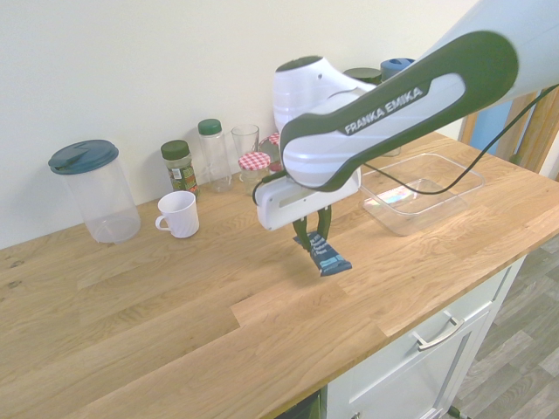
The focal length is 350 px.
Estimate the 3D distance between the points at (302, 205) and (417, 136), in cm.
28.6
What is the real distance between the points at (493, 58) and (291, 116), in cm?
26.4
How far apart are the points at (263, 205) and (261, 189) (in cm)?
2.6
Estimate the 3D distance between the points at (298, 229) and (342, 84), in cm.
27.2
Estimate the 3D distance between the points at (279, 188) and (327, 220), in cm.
13.8
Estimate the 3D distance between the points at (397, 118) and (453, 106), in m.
0.05
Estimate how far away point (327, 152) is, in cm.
38.0
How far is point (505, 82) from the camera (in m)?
0.28
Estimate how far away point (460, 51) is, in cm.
28.0
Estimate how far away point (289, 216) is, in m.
0.59
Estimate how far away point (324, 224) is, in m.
0.65
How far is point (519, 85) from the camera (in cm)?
28.6
